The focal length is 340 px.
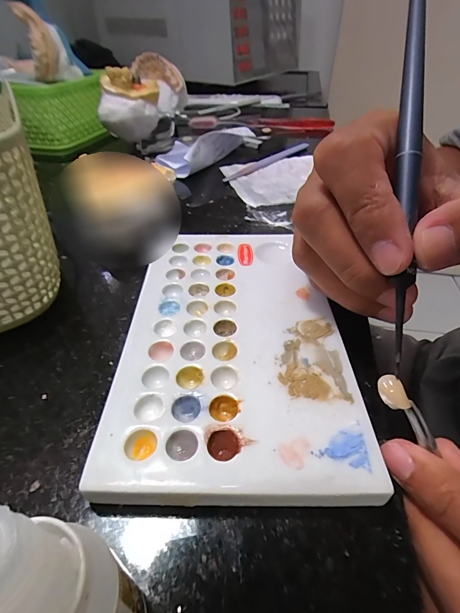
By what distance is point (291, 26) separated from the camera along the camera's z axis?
80.8cm

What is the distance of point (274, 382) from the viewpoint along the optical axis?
131mm

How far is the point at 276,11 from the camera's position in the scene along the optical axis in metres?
0.748

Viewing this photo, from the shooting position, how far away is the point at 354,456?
0.356ft

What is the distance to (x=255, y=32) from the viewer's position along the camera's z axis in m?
0.704

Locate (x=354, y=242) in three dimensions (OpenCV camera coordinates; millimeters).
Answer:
(44, -23, 121)

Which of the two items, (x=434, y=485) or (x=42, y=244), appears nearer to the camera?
(x=434, y=485)

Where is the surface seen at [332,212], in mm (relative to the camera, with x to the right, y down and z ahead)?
(37, -34, 122)

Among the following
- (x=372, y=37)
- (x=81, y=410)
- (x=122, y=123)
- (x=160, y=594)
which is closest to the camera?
(x=160, y=594)

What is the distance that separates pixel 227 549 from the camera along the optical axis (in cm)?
9.9

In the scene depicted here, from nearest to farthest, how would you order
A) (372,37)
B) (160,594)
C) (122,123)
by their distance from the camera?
(160,594)
(122,123)
(372,37)

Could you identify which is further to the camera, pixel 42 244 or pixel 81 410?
pixel 42 244

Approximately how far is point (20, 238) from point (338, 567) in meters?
0.163

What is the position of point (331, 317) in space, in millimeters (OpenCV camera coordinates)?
(47, 5, 157)

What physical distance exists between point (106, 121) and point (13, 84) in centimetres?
11.1

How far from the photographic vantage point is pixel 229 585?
94mm

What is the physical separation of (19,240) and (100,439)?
3.50 inches

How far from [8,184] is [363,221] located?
0.131 metres

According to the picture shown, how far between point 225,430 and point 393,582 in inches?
2.43

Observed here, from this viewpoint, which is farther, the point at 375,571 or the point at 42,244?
the point at 42,244

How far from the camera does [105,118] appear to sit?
12.66 inches

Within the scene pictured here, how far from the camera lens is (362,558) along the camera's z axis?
3.86 inches
